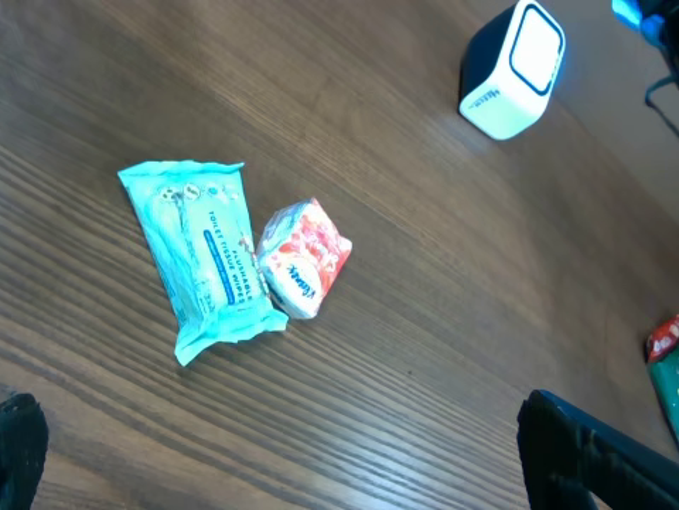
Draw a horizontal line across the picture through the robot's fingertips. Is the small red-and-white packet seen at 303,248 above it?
yes
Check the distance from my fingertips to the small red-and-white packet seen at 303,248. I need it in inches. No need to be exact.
9 in
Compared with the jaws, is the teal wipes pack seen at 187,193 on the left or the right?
left
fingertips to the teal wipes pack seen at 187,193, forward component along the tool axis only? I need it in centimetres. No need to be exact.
20 cm
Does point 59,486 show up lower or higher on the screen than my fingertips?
lower
